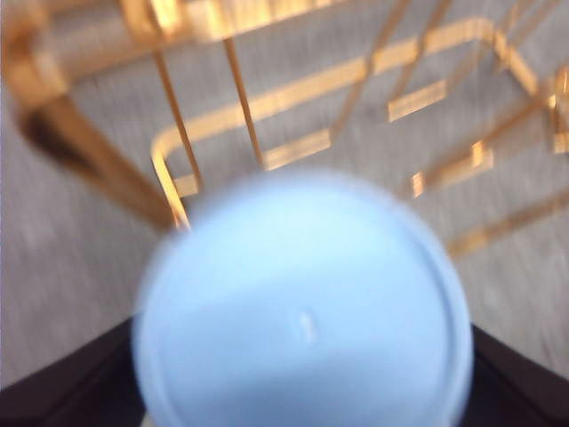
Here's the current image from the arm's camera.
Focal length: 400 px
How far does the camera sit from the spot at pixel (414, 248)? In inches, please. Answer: The camera sees the spot at pixel (414, 248) at a depth of 3 in.
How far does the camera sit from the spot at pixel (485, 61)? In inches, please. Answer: The camera sees the spot at pixel (485, 61) at a depth of 10 in.
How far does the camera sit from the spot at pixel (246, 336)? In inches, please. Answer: The camera sees the spot at pixel (246, 336) at a depth of 3 in.
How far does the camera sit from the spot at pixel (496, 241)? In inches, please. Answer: The camera sees the spot at pixel (496, 241) at a depth of 9 in.
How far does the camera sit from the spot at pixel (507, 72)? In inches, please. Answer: The camera sees the spot at pixel (507, 72) at a depth of 10 in.
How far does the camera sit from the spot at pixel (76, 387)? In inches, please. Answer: The camera sees the spot at pixel (76, 387) at a depth of 3 in.
